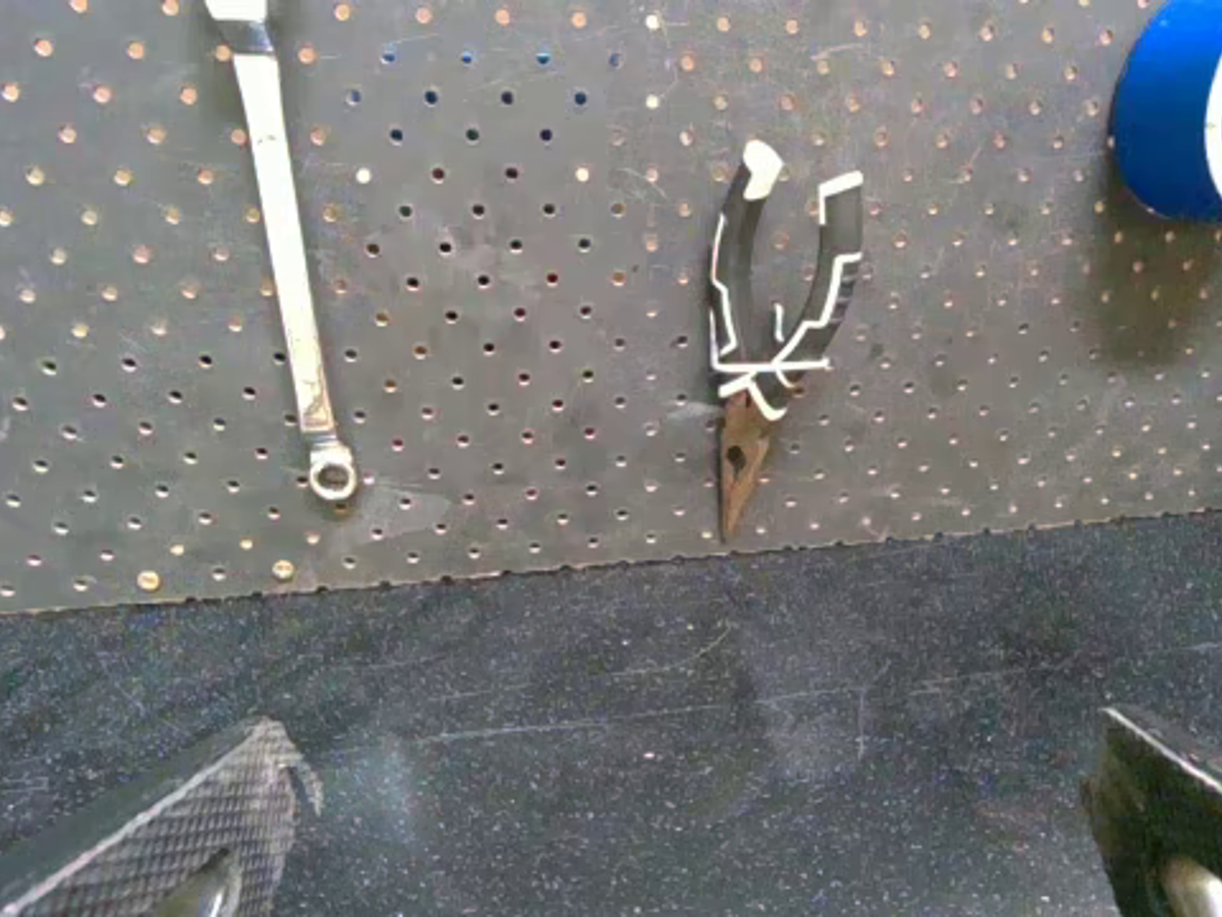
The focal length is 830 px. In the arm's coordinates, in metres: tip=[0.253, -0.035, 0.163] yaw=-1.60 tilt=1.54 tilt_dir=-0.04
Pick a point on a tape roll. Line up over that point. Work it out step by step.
Tape roll: at (1200, 62)
Going straight down, the gripper lands: below the image
Offset right in the image ~ 0.172 m
Offset up in the image ~ 0.272 m
Image right, in the arm's axes = (cos(yaw), sin(yaw)) = (cos(-1.60), sin(-1.60)) = (-0.029, -1.000)
Image up, in the arm's axes = (-sin(yaw), cos(yaw)) = (1.000, -0.029)
Move = offset right * image right + offset up * image up = 0.172 * (-0.029, -1.000) + 0.272 * (1.000, -0.029) = (0.267, -0.180) m
New position = tip + move = (0.253, -0.035) + (0.267, -0.180) = (0.520, -0.215) m
Length of the move = sqrt(0.267**2 + (-0.180)**2) = 0.322 m
Lined up before the move (within 0.02 m)? 0.322 >= 0.02, so no
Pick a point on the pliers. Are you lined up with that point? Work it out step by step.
Pliers: at (770, 347)
Going straight down, the gripper lands: below the image
Offset right in the image ~ 0.028 m
Offset up in the image ~ 0.260 m
Image right, in the arm's axes = (cos(yaw), sin(yaw)) = (cos(-1.60), sin(-1.60)) = (-0.029, -1.000)
Image up, in the arm's axes = (-sin(yaw), cos(yaw)) = (1.000, -0.029)
Move = offset right * image right + offset up * image up = 0.028 * (-0.029, -1.000) + 0.260 * (1.000, -0.029) = (0.259, -0.036) m
New position = tip + move = (0.253, -0.035) + (0.259, -0.036) = (0.512, -0.071) m
Length of the move = sqrt(0.259**2 + (-0.036)**2) = 0.261 m
Lined up (within 0.02 m)? 0.261 >= 0.02, so no
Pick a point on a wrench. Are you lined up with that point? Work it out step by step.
Wrench: at (260, 59)
Going straight down, the gripper lands: below the image
Offset right in the image ~ -0.149 m
Offset up in the image ~ 0.219 m
Image right, in the arm's axes = (cos(yaw), sin(yaw)) = (cos(-1.60), sin(-1.60)) = (-0.029, -1.000)
Image up, in the arm's axes = (-sin(yaw), cos(yaw)) = (1.000, -0.029)
Move = offset right * image right + offset up * image up = -0.149 * (-0.029, -1.000) + 0.219 * (1.000, -0.029) = (0.223, 0.143) m
New position = tip + move = (0.253, -0.035) + (0.223, 0.143) = (0.476, 0.108) m
Length of the move = sqrt(0.223**2 + 0.143**2) = 0.265 m
Lined up (within 0.02 m)? 0.265 >= 0.02, so no
